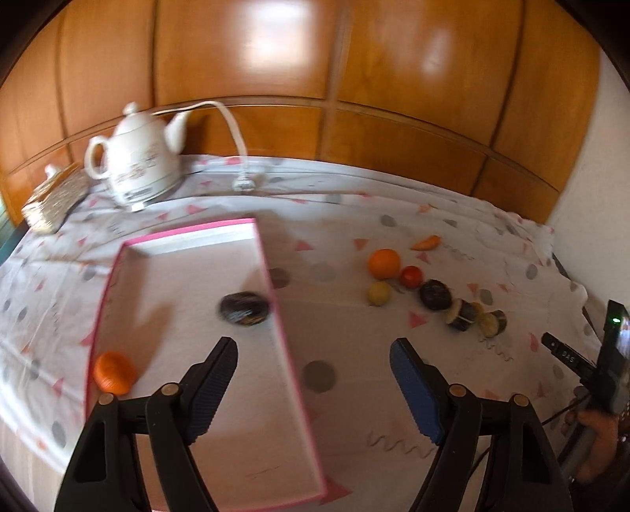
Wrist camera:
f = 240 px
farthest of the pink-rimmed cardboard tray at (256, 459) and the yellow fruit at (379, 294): yellow fruit
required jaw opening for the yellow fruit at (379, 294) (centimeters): 2.7
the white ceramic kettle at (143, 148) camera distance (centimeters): 28.8
